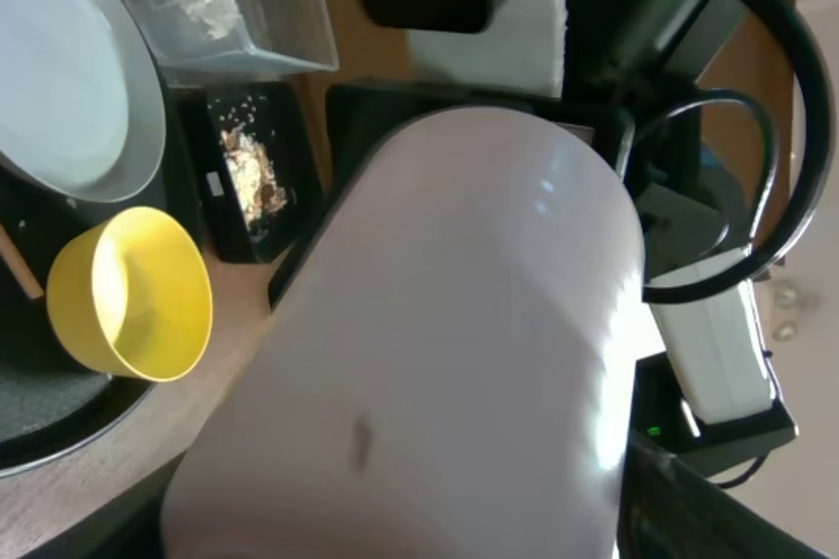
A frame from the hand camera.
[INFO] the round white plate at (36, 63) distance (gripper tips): 15 inches
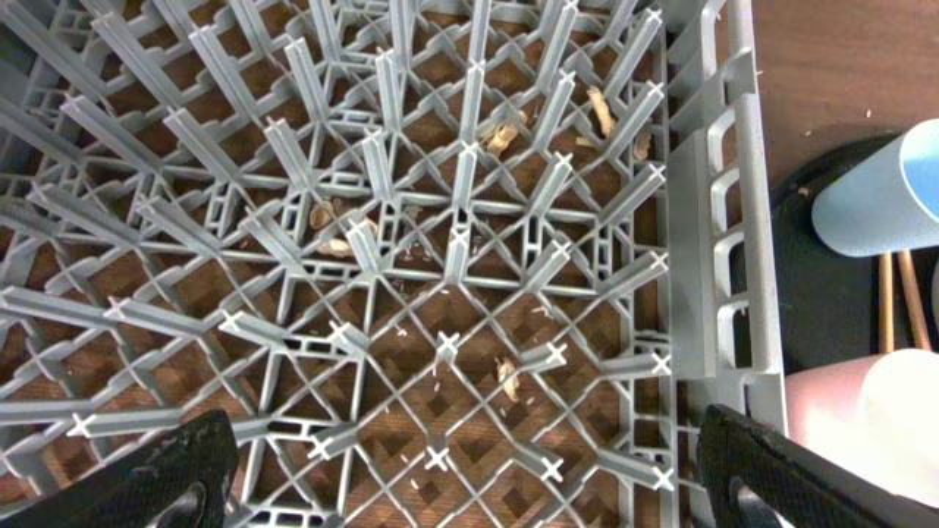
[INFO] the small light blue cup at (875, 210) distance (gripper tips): 13 inches
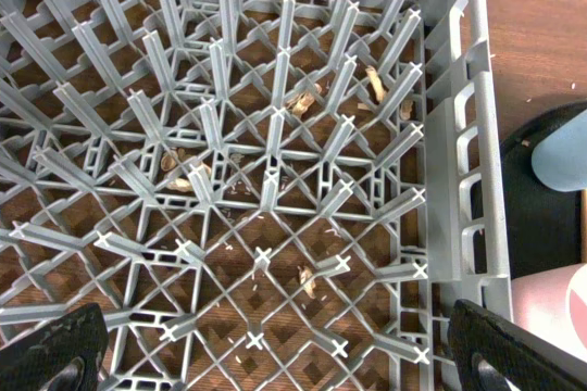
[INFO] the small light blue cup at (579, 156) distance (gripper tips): 13 inches
